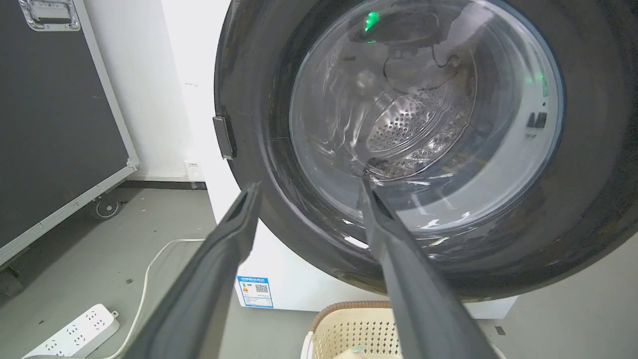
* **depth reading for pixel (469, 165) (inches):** 15.0
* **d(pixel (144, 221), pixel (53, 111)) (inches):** 18.5
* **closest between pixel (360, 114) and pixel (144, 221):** pixel (360, 114)
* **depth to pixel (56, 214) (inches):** 28.4
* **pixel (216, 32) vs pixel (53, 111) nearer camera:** pixel (216, 32)
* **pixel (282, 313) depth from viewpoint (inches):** 23.3
